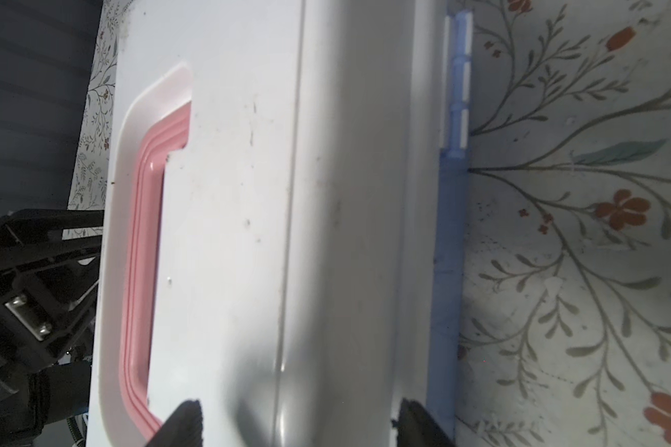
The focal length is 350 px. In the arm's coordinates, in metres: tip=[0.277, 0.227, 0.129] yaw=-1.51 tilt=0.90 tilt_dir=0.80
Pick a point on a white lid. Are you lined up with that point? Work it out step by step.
White lid: at (242, 190)
Spot straight below the gripper: (297, 420)
Error right in the picture ≈ -0.004 m
Error up in the picture ≈ 0.058 m
Picture right, in the arm's axes = (cos(yaw), sin(yaw)) = (cos(-1.51), sin(-1.51)) = (0.061, -0.998)
Picture up, in the arm's axes = (-sin(yaw), cos(yaw)) = (0.998, 0.061)
Move = error right · picture right + error up · picture up = -0.004 · (0.061, -0.998) + 0.058 · (0.998, 0.061) = (0.058, 0.008) m
Goal = tip + move = (0.277, 0.227) + (0.058, 0.008) = (0.335, 0.235) m
Length of the move = √(0.058² + 0.008²) = 0.059 m
Lined up (within 0.02 m)? 0.059 ≥ 0.02, so no
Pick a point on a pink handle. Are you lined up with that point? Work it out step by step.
Pink handle: at (141, 269)
Spot straight below the gripper: (297, 420)
Error right in the picture ≈ -0.084 m
Error up in the picture ≈ 0.040 m
Picture right, in the arm's axes = (cos(yaw), sin(yaw)) = (cos(-1.51), sin(-1.51)) = (0.061, -0.998)
Picture up, in the arm's axes = (-sin(yaw), cos(yaw)) = (0.998, 0.061)
Move = error right · picture right + error up · picture up = -0.084 · (0.061, -0.998) + 0.040 · (0.998, 0.061) = (0.035, 0.086) m
Goal = tip + move = (0.277, 0.227) + (0.035, 0.086) = (0.312, 0.313) m
Length of the move = √(0.035² + 0.086²) = 0.093 m
Lined up (within 0.02 m)? 0.093 ≥ 0.02, so no
